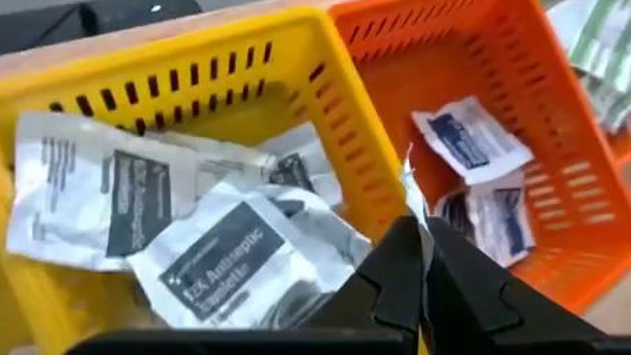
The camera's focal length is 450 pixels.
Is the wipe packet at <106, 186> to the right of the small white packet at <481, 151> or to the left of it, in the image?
left

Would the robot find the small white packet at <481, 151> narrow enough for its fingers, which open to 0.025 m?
no

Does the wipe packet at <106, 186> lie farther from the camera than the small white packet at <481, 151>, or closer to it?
closer

